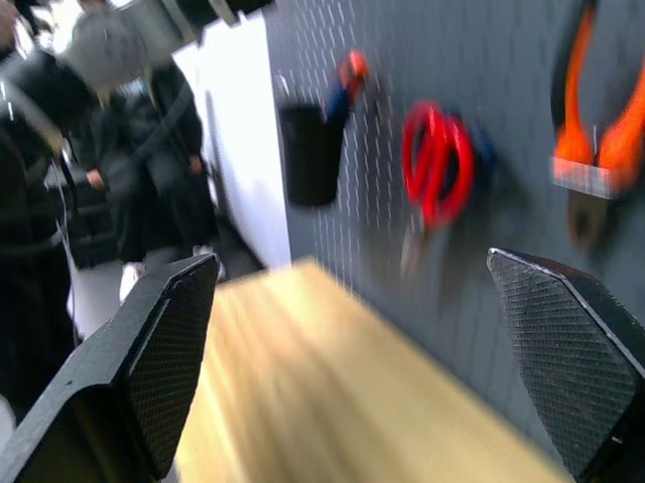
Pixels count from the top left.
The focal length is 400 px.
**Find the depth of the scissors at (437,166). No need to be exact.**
32 cm

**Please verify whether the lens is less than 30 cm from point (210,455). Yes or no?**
no

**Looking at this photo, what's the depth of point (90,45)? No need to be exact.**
28 cm

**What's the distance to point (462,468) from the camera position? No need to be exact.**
35 cm

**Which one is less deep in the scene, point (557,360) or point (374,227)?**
point (557,360)

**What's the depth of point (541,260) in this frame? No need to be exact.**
9 cm

